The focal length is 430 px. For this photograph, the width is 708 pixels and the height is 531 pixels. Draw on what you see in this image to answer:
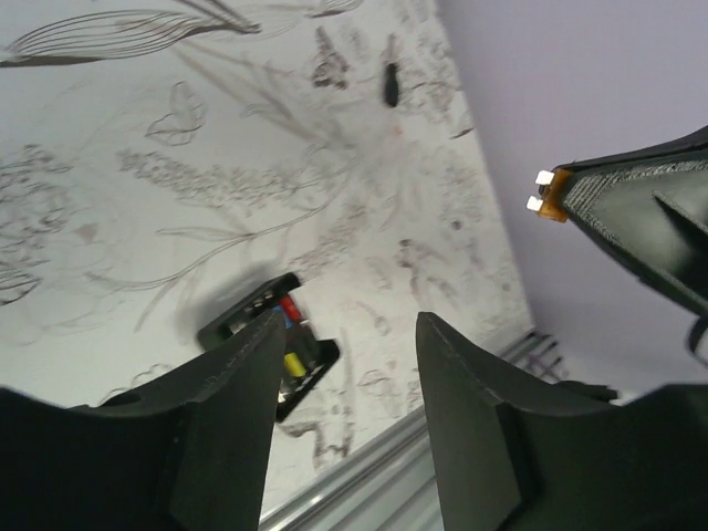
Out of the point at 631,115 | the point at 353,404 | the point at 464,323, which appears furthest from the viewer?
the point at 631,115

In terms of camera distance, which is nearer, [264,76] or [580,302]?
[264,76]

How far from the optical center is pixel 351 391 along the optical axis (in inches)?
16.20

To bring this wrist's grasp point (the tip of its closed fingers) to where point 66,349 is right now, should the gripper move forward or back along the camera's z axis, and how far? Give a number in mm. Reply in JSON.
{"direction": "forward", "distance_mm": 106}

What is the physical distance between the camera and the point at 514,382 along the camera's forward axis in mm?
84

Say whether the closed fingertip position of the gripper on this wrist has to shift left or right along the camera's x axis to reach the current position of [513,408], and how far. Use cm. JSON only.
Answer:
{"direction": "right", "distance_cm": 3.0}

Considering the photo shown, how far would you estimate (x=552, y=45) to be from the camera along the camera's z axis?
28.24 inches

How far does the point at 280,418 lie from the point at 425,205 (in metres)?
0.37

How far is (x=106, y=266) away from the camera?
283 mm

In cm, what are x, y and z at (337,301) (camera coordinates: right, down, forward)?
(-1.6, 3.4, 42.7)

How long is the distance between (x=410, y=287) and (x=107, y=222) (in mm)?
332

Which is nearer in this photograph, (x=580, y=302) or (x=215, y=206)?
(x=215, y=206)

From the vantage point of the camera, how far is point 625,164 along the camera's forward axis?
0.16m

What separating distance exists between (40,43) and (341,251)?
287 millimetres

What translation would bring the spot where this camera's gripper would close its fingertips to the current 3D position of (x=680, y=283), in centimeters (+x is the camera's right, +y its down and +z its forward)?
(13.5, -1.1, 2.0)

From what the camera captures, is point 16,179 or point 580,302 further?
point 580,302

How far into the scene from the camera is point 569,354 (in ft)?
2.58

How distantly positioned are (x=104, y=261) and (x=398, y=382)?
1.003 feet

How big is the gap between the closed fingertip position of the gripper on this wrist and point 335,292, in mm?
279

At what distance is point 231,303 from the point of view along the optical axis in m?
0.34

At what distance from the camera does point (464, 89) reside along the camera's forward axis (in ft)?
2.65

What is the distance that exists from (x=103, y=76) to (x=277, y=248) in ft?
0.60

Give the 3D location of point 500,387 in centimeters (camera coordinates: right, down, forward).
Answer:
(2.7, 2.3, 8.1)

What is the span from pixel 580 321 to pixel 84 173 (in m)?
0.76

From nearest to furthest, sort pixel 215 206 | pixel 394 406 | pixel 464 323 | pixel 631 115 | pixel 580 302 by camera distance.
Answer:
pixel 215 206
pixel 394 406
pixel 464 323
pixel 631 115
pixel 580 302

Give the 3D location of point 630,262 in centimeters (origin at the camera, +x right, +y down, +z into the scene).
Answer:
(10.9, -0.2, 17.0)

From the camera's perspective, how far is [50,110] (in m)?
0.28
